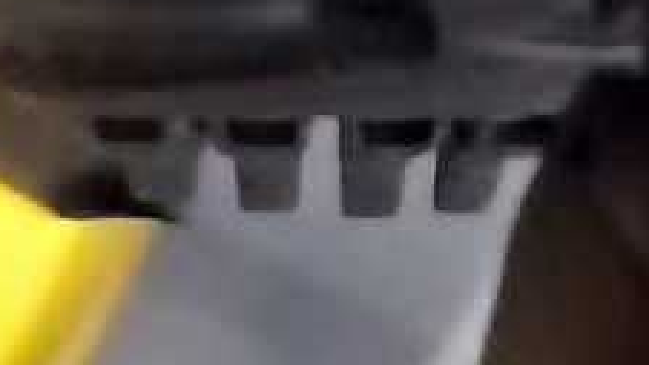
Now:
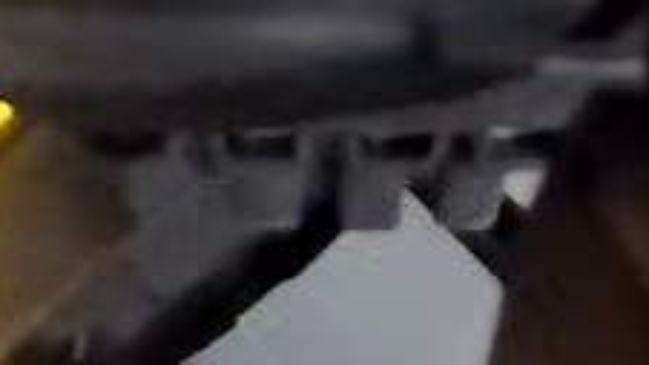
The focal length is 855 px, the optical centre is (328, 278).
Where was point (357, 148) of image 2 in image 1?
on the gripper
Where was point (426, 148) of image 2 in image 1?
on the gripper
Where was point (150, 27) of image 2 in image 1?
on the gripper
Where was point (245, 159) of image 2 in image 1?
on the gripper
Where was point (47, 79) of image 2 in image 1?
on the gripper
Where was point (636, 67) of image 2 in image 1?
on the gripper
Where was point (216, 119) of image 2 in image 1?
on the gripper
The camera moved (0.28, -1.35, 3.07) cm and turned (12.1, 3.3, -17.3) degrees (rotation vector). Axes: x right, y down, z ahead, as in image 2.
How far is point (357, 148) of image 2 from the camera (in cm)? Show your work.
In image 1: it moves with the camera, so can't triangulate
Depth by eye ≈ 9.6 cm
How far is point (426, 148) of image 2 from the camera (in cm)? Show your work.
In image 1: it moves with the camera, so can't triangulate
Depth by eye ≈ 9.6 cm
